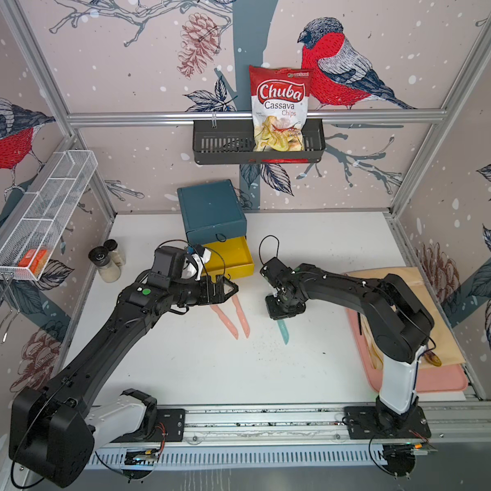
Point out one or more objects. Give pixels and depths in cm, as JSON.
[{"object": "black cap shaker bottle", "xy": [109, 272], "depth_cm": 98.5}]
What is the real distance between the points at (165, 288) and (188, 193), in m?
0.45
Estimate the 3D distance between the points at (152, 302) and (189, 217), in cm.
40.3
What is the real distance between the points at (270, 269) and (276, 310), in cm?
13.6
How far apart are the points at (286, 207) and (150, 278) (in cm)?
78.6
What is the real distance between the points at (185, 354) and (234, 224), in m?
0.41
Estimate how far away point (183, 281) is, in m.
0.67
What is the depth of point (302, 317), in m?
0.94
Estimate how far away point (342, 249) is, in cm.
110.8
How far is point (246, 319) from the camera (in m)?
0.93
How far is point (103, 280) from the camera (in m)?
1.02
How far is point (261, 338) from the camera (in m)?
0.89
